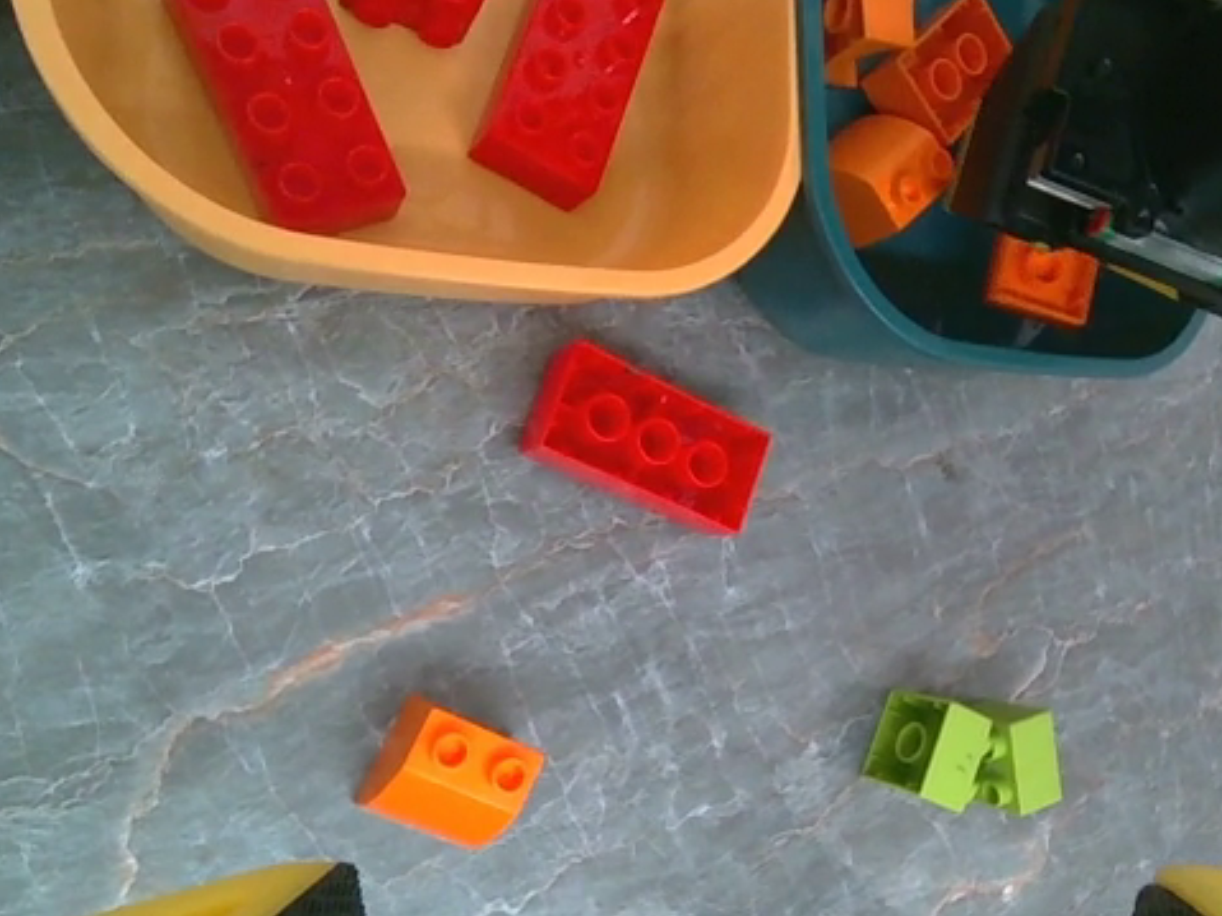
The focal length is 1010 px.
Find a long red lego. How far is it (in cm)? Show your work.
Pixel: (246, 1)
Endpoints: (217, 109), (348, 53)
Size in the image = √((348 - 217)² + (109 - 53)²) = 142 px
True size ≈ 3.3 cm
Distance from the camera = focal length · true size / size in the image = 1010 · 3.3 / 142 = 23.5 cm
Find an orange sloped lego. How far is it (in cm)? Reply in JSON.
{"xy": [1034, 281], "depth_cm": 31.9}
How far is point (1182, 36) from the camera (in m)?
0.225
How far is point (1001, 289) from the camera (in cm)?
31.8
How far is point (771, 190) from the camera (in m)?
0.244
